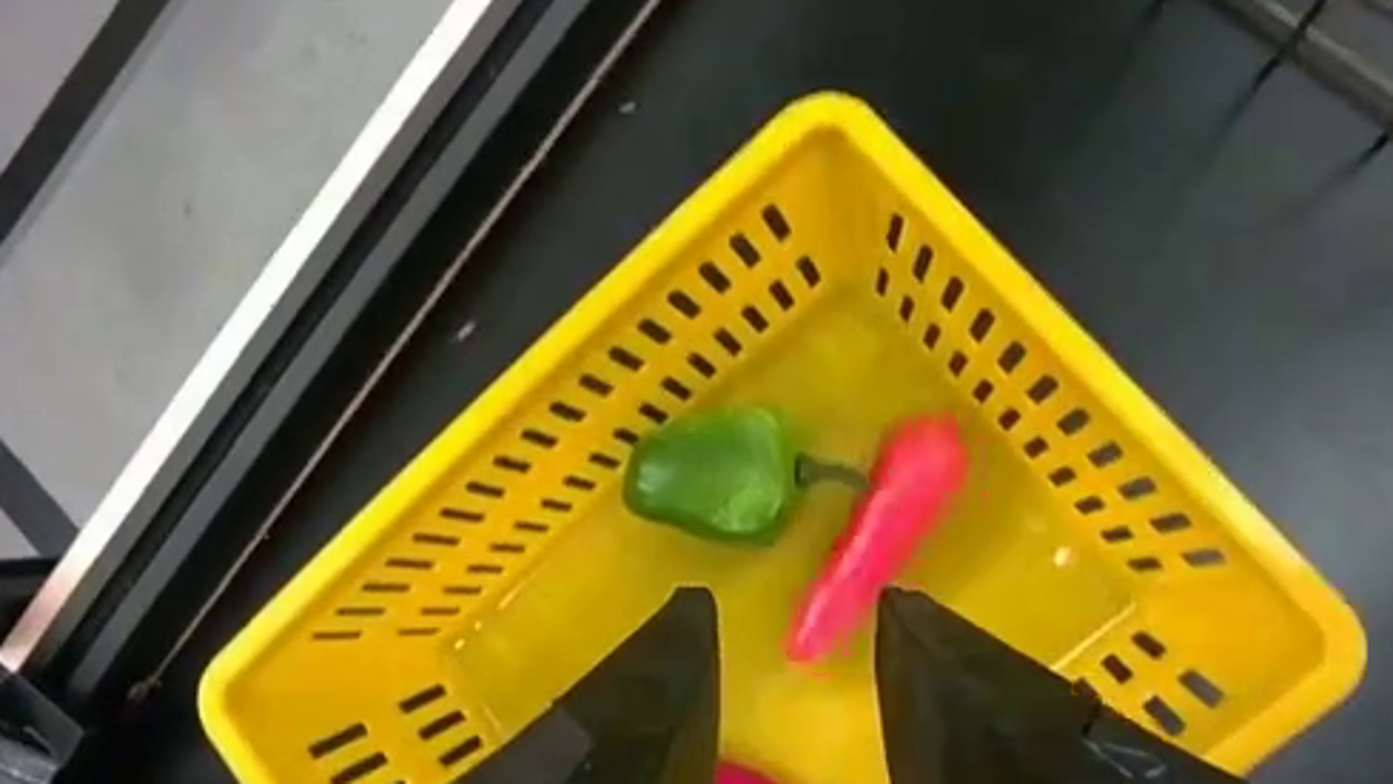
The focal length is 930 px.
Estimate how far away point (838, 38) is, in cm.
19.7
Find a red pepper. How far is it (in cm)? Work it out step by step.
Pixel: (918, 474)
Edge pixels: (825, 654), (946, 417)
Apparent size = sqrt((946 - 825)^2 + (654 - 417)^2) = 266 px
True size ≈ 5.2 cm
Depth = focal length * true size / apparent size = 930 * 5.2 / 266 = 18.2 cm
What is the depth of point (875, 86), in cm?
19.5
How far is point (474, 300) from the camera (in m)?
0.215
